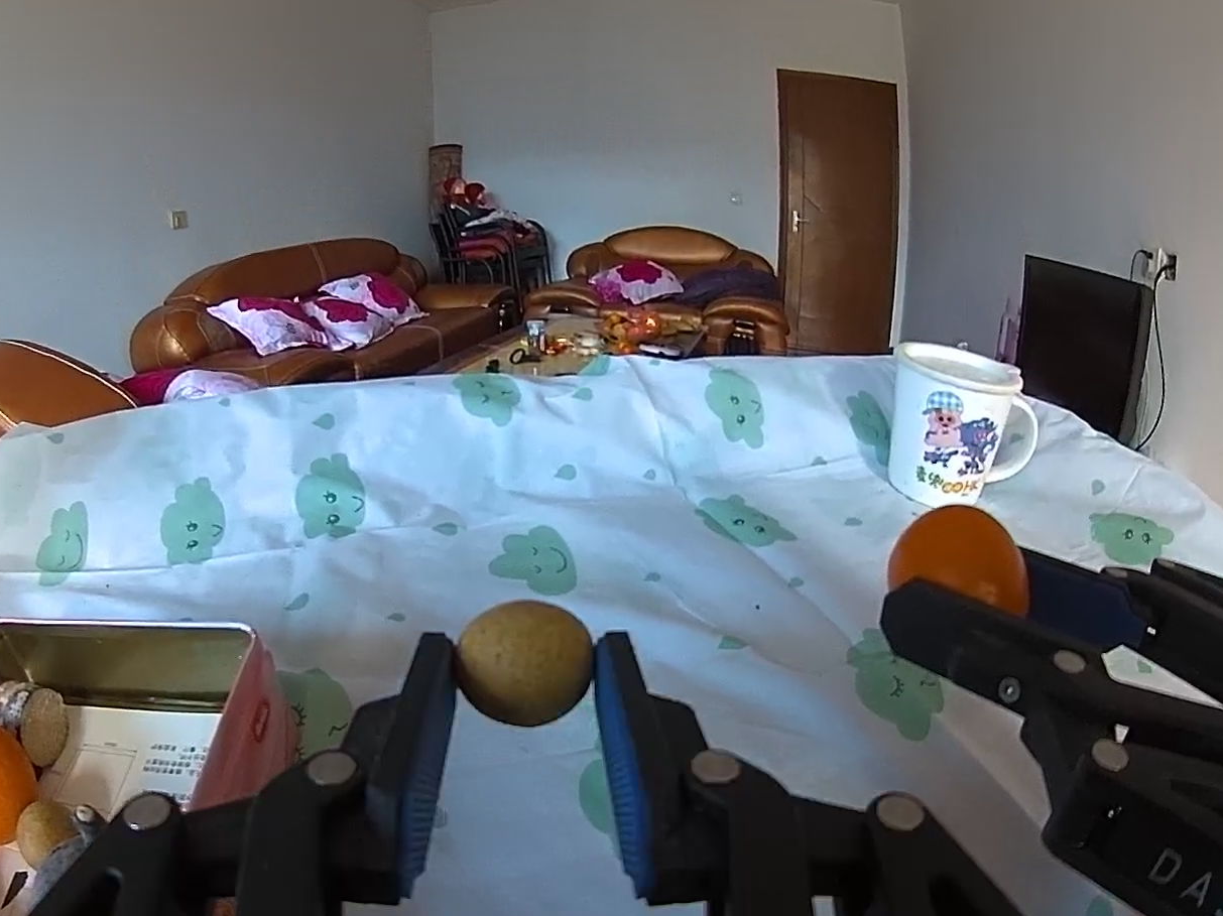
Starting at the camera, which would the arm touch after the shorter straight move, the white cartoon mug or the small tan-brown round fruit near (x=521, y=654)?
The small tan-brown round fruit.
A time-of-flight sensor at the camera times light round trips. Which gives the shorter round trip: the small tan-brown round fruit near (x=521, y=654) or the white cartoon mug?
The small tan-brown round fruit.
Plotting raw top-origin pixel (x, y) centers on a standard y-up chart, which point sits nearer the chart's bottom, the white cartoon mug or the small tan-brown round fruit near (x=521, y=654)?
The white cartoon mug.
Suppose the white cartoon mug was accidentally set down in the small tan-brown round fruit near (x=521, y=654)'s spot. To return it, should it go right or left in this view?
Right.
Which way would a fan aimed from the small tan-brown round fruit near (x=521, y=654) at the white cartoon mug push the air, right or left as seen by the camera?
Right.
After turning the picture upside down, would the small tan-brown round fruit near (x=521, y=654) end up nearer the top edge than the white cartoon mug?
Yes.
